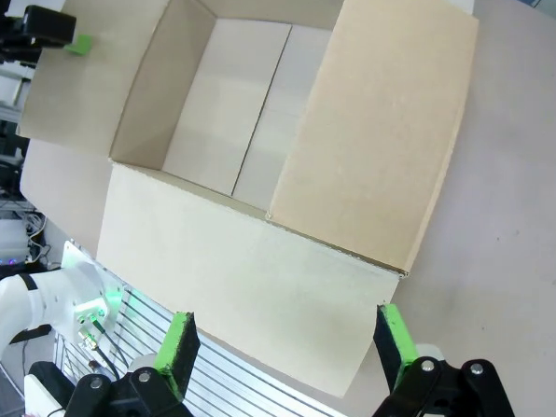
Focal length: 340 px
I'd like the distance from the camera to point column 550, row 350. Tell me briefly.
Answer:
About 0.283 m from the camera.
what is the distance from camera to the bare floor located at column 238, row 112 minus the distance to point column 227, row 252
Answer in a sentence.
Answer:
That's about 0.106 m.
Please determine whether point column 414, row 198 is closer to the camera than point column 545, row 204. Write 1 for yes and 0 for no.
Answer:
1
Which one is closer up, point column 245, row 132 or point column 485, row 164? Tell me briefly.
Answer:
Going with point column 485, row 164.
